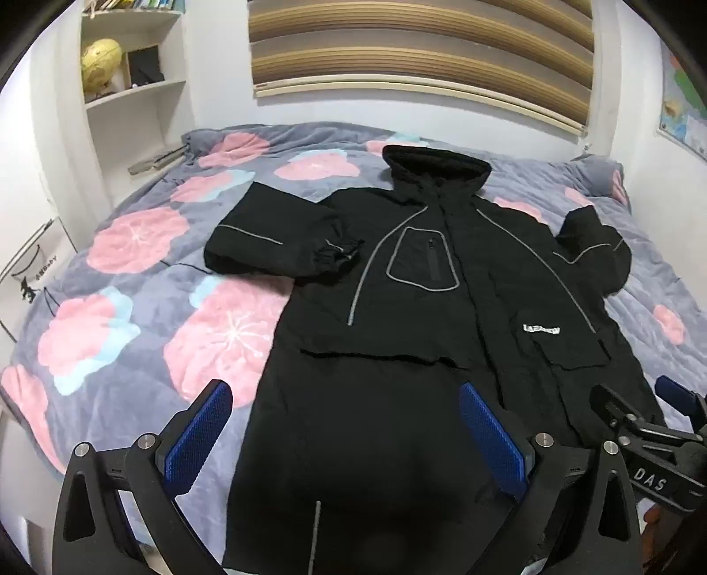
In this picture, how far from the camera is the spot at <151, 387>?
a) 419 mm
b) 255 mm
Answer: b
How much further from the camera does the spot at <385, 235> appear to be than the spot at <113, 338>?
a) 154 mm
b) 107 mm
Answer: a
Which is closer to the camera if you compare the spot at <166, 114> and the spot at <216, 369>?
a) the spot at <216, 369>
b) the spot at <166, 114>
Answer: a
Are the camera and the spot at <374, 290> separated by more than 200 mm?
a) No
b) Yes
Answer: b
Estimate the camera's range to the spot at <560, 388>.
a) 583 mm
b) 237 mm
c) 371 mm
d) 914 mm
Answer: b
